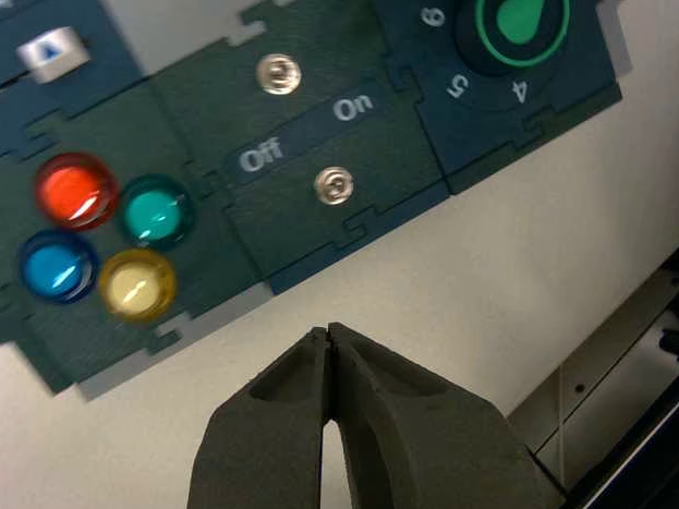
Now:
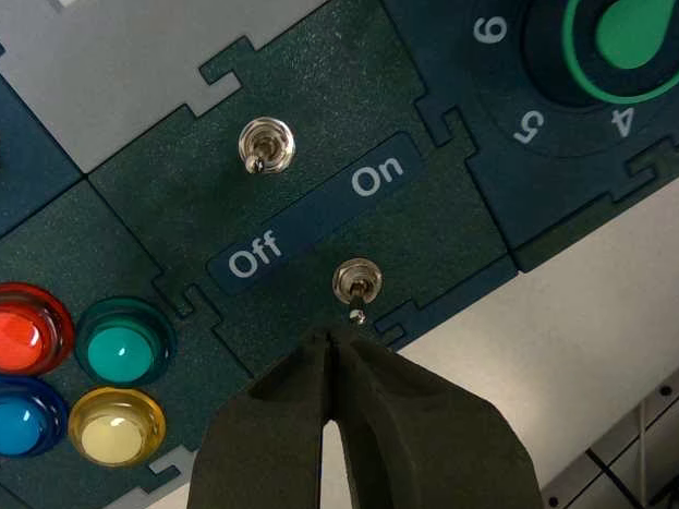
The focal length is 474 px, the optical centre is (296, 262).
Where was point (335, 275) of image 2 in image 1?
[318, 178]
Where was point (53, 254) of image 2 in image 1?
[114, 134]
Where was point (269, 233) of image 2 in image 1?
[274, 139]
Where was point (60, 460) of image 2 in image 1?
[85, 311]
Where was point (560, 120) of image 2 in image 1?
[479, 84]
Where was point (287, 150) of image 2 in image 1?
[293, 80]
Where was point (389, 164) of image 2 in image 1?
[362, 99]
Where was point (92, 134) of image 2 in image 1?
[159, 47]
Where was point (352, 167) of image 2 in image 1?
[337, 98]
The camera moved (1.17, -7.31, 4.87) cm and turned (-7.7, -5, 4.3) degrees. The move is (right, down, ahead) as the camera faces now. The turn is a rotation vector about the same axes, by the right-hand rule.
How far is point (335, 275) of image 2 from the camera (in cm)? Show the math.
In image 1: (318, 178)
Lens distortion: small
With the camera's turn undone = (318, 178) rotated by (7.7, 5, -4.3) degrees = (352, 106)
Parallax in y = 106 - 275 = -169 px
Pixels from centre = 106 - 262 = -156 px
Depth = (focal length · move down - pixels from centre · move ahead) / parallax = (474 · (-7.31) - (-156) · 4.87) / (-169) = (-3464.94 - (-759.72)) / (-169) = -2705.22 / (-169) = 16.0 cm
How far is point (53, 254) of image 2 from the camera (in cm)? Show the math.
In image 1: (114, 134)
Lens distortion: small
With the camera's turn undone = (114, 134) rotated by (7.7, 5, -4.3) degrees = (142, 81)
Parallax in y = 81 - 254 = -173 px
Pixels from centre = 81 - 262 = -181 px
Depth = (focal length · move down - pixels from centre · move ahead) / parallax = (474 · (-7.31) - (-181) · 4.87) / (-173) = (-3464.94 - (-881.47)) / (-173) = -2583.47 / (-173) = 14.9 cm
